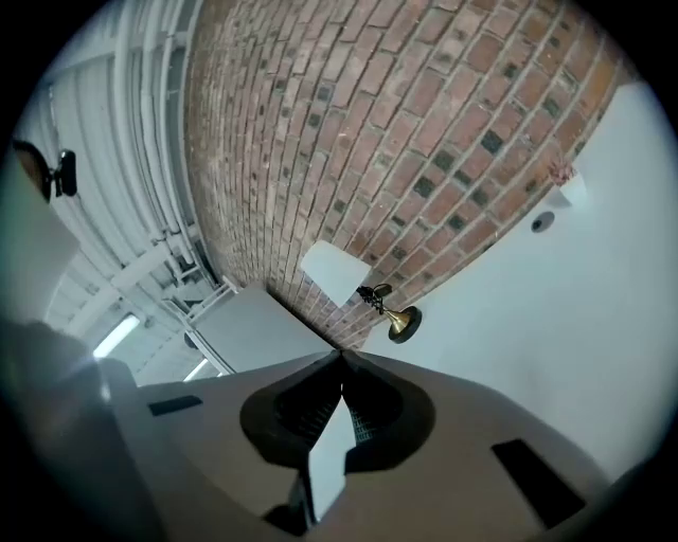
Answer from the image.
Given the surface at column 233, row 350 and the surface at column 470, row 312, return the one closer to the camera. -> The surface at column 470, row 312.
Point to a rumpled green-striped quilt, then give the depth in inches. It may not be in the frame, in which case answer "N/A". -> N/A
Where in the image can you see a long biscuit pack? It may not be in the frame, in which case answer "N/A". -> N/A
How far is the surface at column 379, row 254 from where the picture was taken? -> 20 inches.
Give the 3D distance separating the lamp near column 356, row 286 and the surface at column 375, row 239. It may not be in the frame, in which case answer "N/A". -> 7 inches.
